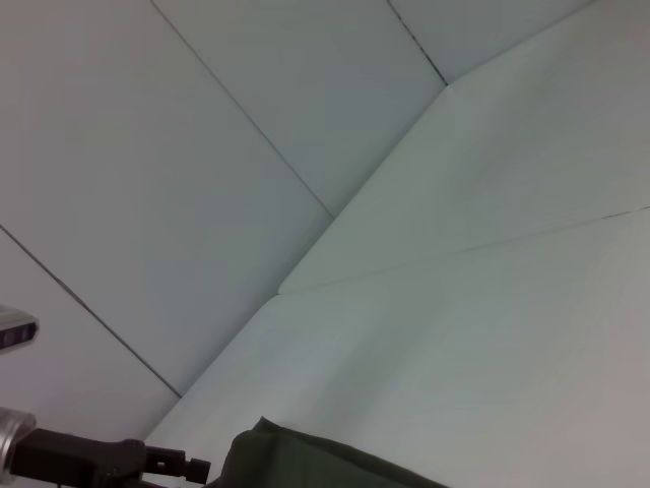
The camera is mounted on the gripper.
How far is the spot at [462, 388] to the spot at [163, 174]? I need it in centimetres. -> Approximately 61.0 cm.
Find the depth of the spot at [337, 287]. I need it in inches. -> Approximately 30.6 in.
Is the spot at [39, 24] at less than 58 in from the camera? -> yes
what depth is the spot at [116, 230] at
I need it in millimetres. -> Estimated at 859 mm.
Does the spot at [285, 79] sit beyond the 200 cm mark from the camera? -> no
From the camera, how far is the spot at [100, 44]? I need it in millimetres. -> 875 mm, roughly.
